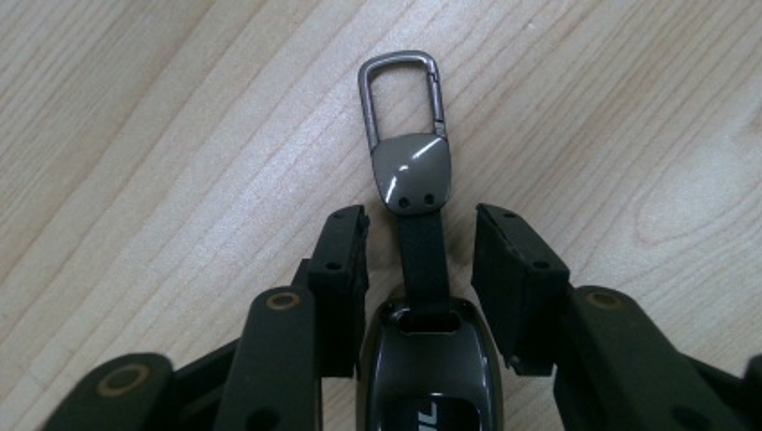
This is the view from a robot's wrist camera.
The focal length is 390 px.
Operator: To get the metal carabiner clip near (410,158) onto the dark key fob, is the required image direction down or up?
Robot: Down.
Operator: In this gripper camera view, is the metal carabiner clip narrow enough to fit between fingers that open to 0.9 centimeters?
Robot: No.
